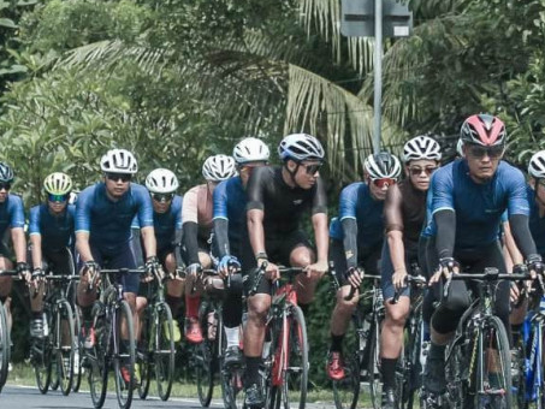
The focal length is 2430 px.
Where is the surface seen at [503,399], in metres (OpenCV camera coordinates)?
(1.27, 1.07, 13.32)

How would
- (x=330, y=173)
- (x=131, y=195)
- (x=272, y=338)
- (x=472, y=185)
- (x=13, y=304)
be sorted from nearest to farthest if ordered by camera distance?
(x=472, y=185) < (x=272, y=338) < (x=131, y=195) < (x=330, y=173) < (x=13, y=304)

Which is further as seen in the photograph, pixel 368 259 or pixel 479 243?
pixel 368 259

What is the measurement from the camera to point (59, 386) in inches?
845

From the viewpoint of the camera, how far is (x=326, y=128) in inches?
980

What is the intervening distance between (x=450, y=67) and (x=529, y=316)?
28.9 feet

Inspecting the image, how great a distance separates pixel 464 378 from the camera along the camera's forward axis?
1370cm

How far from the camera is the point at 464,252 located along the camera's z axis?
47.2 ft

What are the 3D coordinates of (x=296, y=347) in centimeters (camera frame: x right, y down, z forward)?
(16, 97, 1648)

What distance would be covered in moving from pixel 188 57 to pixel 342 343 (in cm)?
812

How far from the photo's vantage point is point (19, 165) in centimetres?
2783

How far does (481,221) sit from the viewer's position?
1419 cm

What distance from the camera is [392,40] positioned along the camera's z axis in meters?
24.9

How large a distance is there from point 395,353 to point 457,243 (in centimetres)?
236

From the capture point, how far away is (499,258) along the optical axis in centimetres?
1444

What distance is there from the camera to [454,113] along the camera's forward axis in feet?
79.4

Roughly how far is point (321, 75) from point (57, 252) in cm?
536

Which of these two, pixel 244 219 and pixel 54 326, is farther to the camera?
pixel 54 326

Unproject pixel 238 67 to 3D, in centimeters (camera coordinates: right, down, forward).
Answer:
(-36, -146, 2600)

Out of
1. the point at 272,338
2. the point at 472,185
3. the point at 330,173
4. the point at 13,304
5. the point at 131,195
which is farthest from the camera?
the point at 13,304

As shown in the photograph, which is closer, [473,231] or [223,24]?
[473,231]

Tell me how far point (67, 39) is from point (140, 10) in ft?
7.17

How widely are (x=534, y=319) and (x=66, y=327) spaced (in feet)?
23.2
